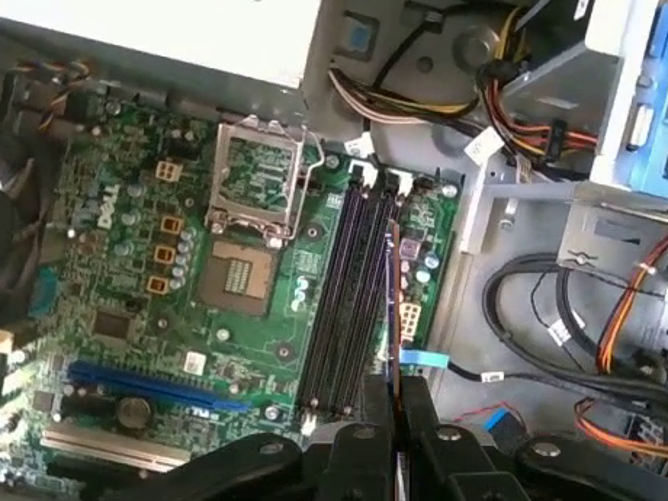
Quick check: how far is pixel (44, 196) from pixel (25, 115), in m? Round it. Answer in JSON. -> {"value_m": 0.04}
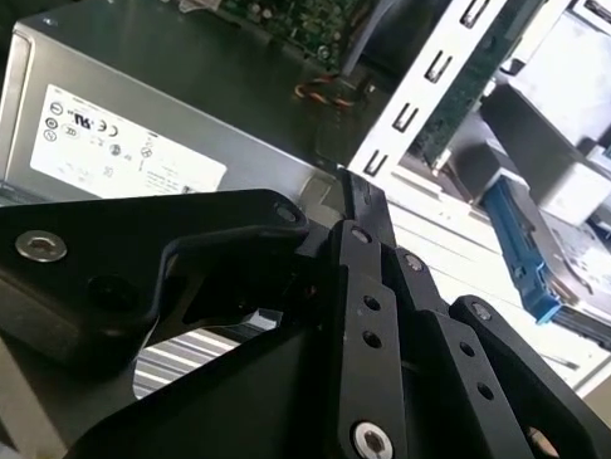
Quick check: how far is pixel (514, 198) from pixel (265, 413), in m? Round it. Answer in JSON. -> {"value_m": 0.30}
